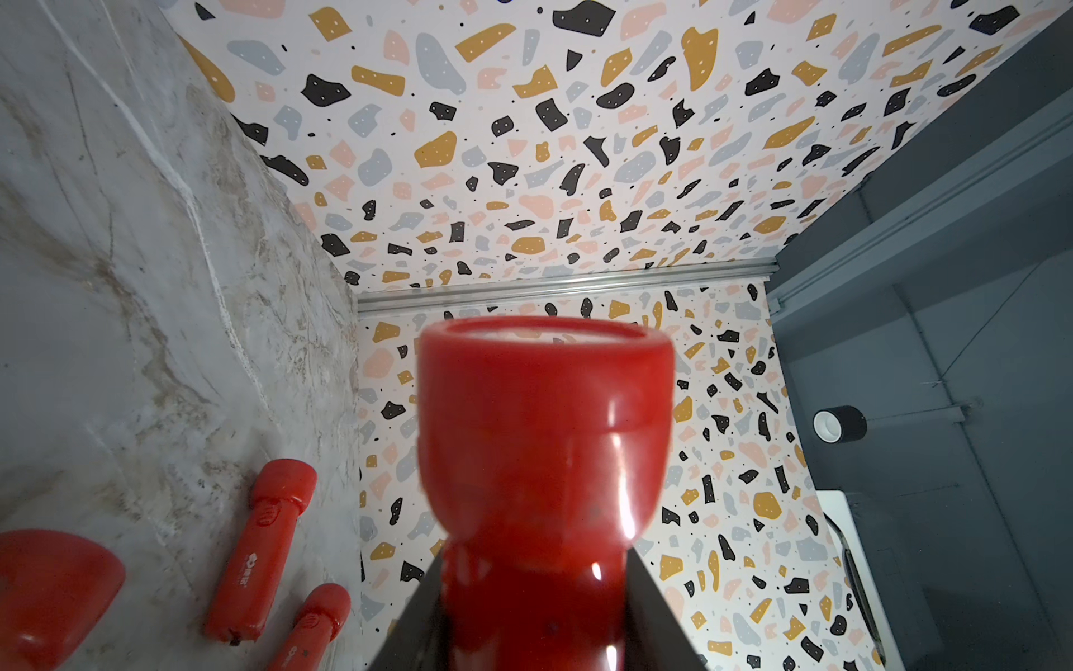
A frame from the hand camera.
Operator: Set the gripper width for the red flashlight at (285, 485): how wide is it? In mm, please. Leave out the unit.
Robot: 36
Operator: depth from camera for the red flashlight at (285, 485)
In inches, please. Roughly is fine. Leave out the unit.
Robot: 12
